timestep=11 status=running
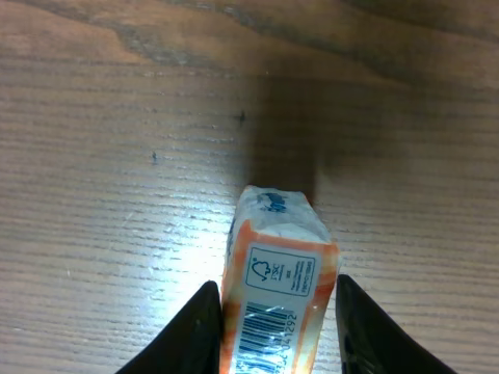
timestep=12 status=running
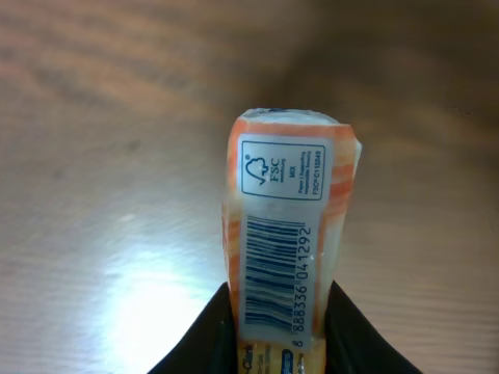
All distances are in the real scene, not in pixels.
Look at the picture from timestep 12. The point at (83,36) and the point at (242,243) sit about one hundred forty-one millimetres from each other.
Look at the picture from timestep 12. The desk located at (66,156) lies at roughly one hundred sixty-four millimetres from the camera.
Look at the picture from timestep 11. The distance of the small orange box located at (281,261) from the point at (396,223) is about seventy-one millimetres.
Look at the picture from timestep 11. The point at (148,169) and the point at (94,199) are twenty-six millimetres apart.
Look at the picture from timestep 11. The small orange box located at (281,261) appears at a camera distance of eighty-three millimetres.
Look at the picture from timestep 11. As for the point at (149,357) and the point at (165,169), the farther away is the point at (165,169).
